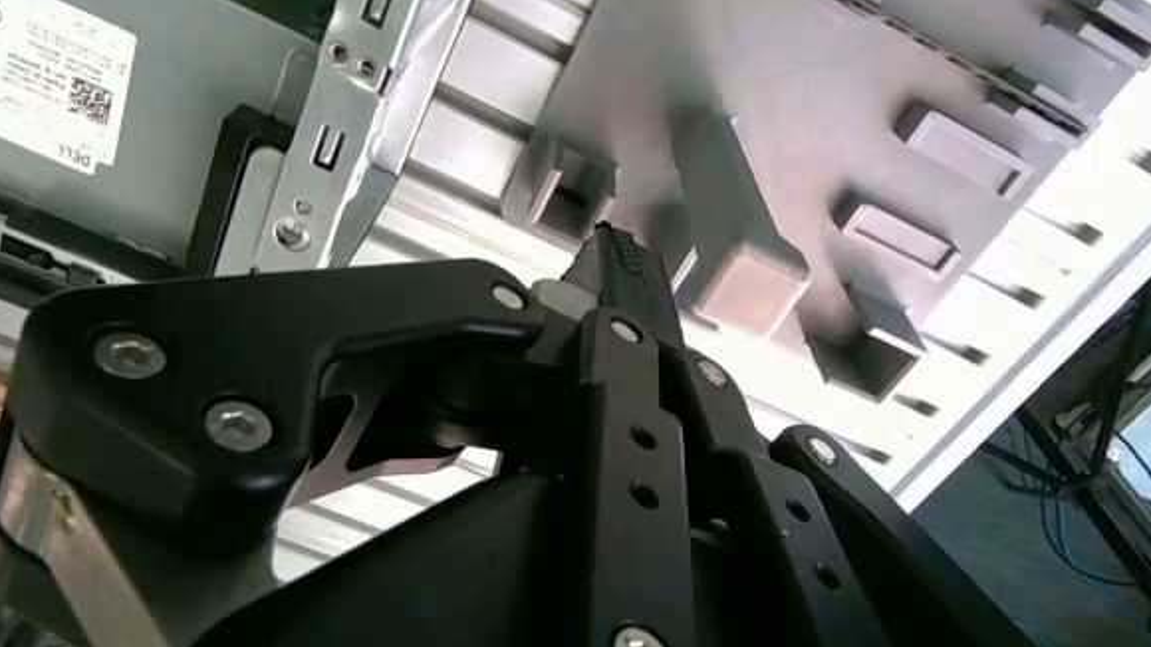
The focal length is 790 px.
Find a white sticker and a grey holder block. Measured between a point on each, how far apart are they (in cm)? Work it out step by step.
White sticker: at (28, 68), depth ≈ 19.5 cm
Grey holder block: at (941, 137), depth ≈ 33.6 cm
Offset in the image plane ≈ 29.7 cm
Depth offset = 33.6 − 19.5 = 14.1 cm
Distance = √(offset in the image plane² + depth offset²) = √(29.7² + 14.1²) = 32.9 cm
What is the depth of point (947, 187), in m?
0.358
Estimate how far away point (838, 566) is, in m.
0.090
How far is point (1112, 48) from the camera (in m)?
0.302
